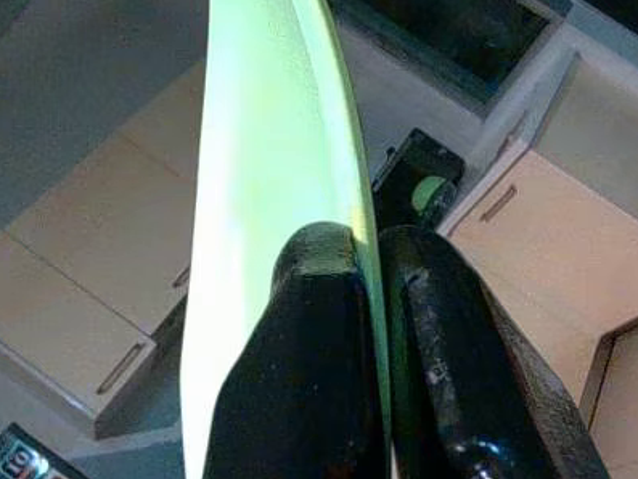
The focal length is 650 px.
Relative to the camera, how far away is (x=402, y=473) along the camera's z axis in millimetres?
70

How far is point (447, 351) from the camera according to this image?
6.5cm

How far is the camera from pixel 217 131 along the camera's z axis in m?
0.221

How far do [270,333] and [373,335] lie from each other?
0.036ft

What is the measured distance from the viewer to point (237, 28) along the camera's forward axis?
0.180 meters

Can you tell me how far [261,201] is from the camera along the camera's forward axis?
0.655 feet

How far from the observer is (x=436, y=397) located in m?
0.062

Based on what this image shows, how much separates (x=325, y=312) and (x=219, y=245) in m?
0.167

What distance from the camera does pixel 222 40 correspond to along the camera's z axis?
0.192 meters

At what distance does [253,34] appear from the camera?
0.173 metres

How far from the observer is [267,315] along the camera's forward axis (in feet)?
0.235

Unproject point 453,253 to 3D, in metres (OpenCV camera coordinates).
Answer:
(0.016, 0.002, 0.078)

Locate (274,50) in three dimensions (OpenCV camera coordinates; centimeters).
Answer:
(-1.2, -4.9, 16.4)

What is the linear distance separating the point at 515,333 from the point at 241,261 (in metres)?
0.156

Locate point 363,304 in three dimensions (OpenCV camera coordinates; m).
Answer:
(0.005, 0.007, 0.071)
